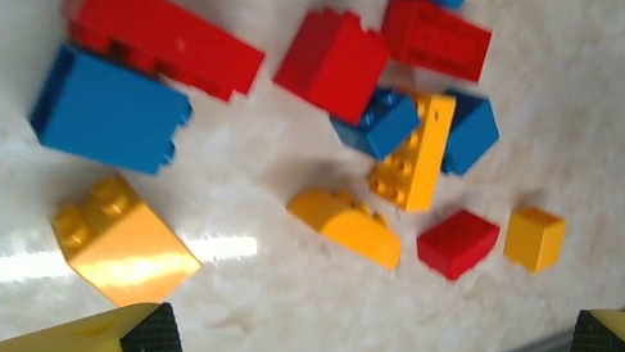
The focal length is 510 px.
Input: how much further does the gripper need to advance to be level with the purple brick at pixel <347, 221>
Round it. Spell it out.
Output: not in the image
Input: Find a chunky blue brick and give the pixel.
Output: <104, 107>
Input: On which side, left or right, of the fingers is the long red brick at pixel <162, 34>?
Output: left
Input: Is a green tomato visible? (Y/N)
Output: N
